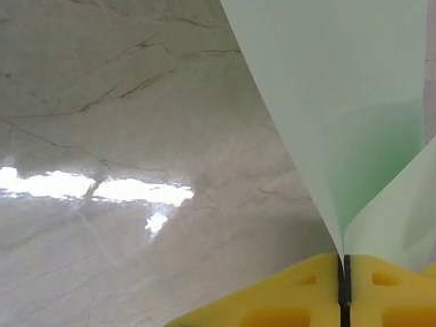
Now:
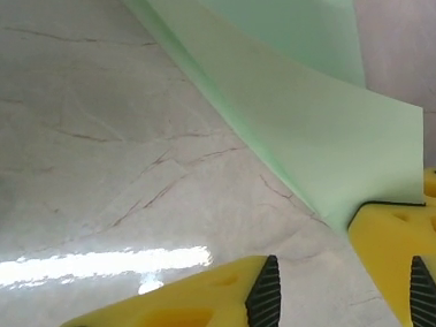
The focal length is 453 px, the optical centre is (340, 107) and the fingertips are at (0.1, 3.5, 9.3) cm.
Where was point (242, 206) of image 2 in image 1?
[238, 123]
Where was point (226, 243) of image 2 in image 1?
[214, 162]
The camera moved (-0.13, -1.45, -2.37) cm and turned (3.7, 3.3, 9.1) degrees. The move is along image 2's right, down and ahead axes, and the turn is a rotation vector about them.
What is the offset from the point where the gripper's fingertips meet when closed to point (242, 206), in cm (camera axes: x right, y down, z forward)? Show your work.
Match in image 1: (238, 123)
Lens distortion: small
Without the rotation = (238, 123) rotated by (-3.7, -3.3, -9.1) degrees = (216, 171)
Shift in y = 171 - 206 = -35 px
Pixels from centre = 171 - 107 = 64 px
Depth = (focal length × move down - pixels from centre × move ahead) / shift = (453 × (-1.45) - 64 × (-2.37)) / (-35) = (-656.85 - (-151.68)) / (-35) = -505.17 / (-35) = 14.4 cm
Right of the camera = (x - centre x) × depth / focal length = (242 - 340) × 14.4 / 453 = -3.1 cm
Down from the camera = (y - centre y) × depth / focal length = (206 - 107) × 14.4 / 453 = 3.1 cm
From the fingertips = (right, down, depth) - fingertips = (-3.1, 3.1, 14.4) - (0.1, 3.5, 9.3) = (-3.2, -0.4, 5.1) cm
Between the fingers? no
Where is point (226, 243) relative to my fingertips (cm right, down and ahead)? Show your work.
Match in image 1: (214, 162)
Lens distortion: small
Without the rotation = (214, 162) rotated by (-3.7, -3.3, -9.1) degrees = (197, 215)
Shift in x = 197 - 226 = -29 px
Pixels from centre = 197 - 340 = -143 px
Depth = (focal length × move right - pixels from centre × move ahead) / shift = (453 × (-0.13) - (-143) × (-2.37)) / (-29) = (-58.89 - 338.91) / (-29) = -397.8 / (-29) = 13.7 cm
Right of the camera = (x - centre x) × depth / focal length = (226 - 340) × 13.7 / 453 = -3.4 cm
Down from the camera = (y - centre y) × depth / focal length = (243 - 107) × 13.7 / 453 = 4.1 cm
From the fingertips = (right, down, depth) - fingertips = (-3.4, 4.1, 13.7) - (0.1, 3.5, 9.3) = (-3.5, 0.6, 4.4) cm
Between the fingers? no
